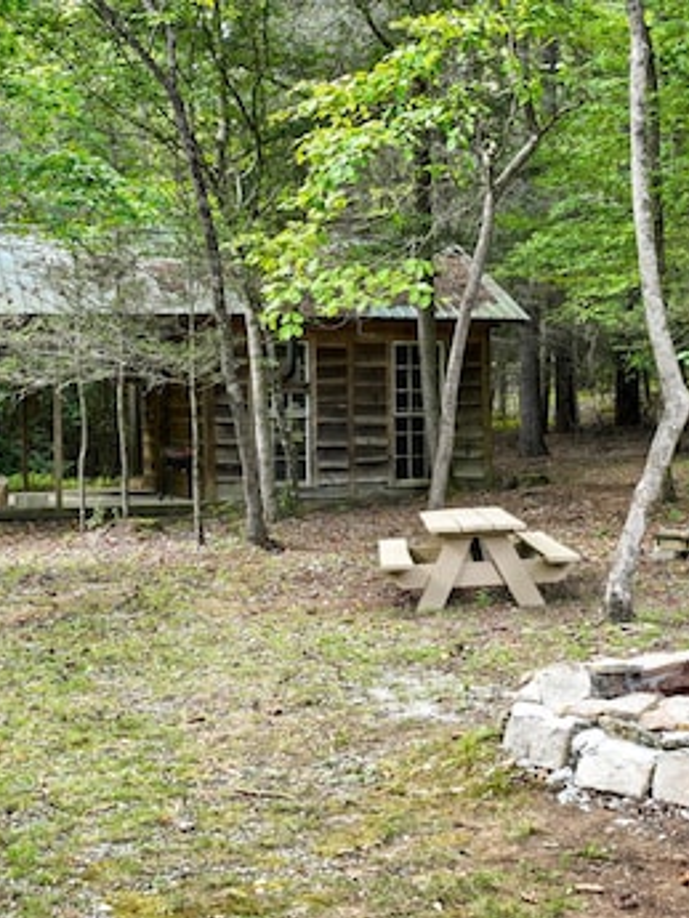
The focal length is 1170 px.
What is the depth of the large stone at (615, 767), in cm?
490.6
